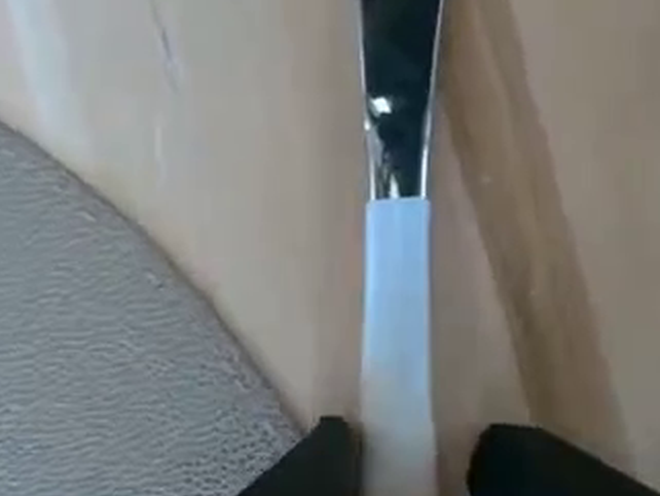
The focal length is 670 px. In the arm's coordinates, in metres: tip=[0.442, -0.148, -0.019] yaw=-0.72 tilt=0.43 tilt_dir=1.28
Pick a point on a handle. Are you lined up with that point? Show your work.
Handle: at (399, 445)
Going straight down, the gripper lands at: (436, 439)
Error right in the picture: about -0.003 m
Error up in the picture: about 0.002 m
Picture right, in the arm's axes = (cos(yaw), sin(yaw)) = (cos(-0.72), sin(-0.72)) = (0.752, -0.659)
Picture up, in the arm's axes = (-sin(yaw), cos(yaw)) = (0.659, 0.752)
Move = error right * picture right + error up * picture up = -0.003 * (0.752, -0.659) + 0.002 * (0.659, 0.752) = (-0.001, 0.003) m
Goal = tip + move = (0.442, -0.148) + (-0.001, 0.003) = (0.441, -0.145) m
Distance to move = sqrt((-0.001)^2 + 0.003^2) = 0.003 m
Lined up (within 0.02 m)? 0.003 < 0.02, so yes
